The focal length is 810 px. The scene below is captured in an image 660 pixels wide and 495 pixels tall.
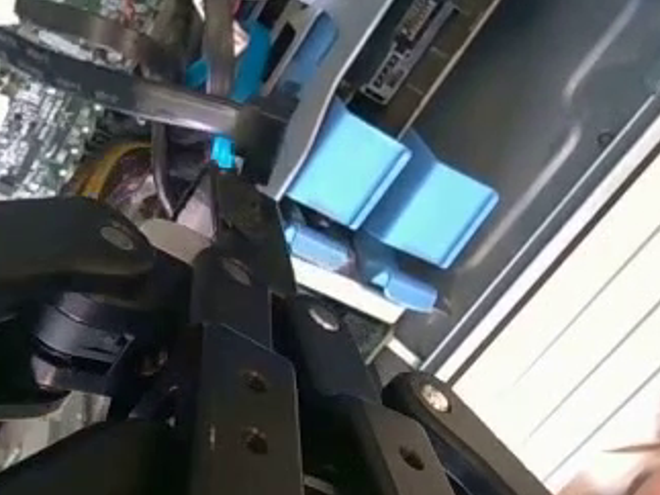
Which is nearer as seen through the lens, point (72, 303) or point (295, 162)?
point (72, 303)

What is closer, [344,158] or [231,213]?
[231,213]

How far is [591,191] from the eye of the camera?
220 mm

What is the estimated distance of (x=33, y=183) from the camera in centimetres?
32.9

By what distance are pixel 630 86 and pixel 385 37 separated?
70mm

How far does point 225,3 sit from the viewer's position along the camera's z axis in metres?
0.21

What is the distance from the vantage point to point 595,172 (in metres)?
0.22

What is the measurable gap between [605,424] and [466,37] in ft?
1.31

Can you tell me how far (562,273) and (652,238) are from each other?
0.164 feet

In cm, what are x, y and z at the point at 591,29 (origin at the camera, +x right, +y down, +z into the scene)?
(7.4, -6.3, 24.8)

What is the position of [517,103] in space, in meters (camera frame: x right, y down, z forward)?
(0.056, -0.044, 0.260)

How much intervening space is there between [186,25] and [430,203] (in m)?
0.14

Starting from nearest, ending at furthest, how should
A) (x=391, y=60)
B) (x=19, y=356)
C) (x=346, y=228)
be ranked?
(x=19, y=356), (x=391, y=60), (x=346, y=228)

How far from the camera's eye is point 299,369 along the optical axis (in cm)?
11.4

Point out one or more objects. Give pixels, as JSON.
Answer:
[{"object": "flat black wire", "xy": [84, 80]}]

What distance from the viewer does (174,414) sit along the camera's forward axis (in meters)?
0.09

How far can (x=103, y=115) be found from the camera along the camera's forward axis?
0.32 meters

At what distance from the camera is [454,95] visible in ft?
0.94
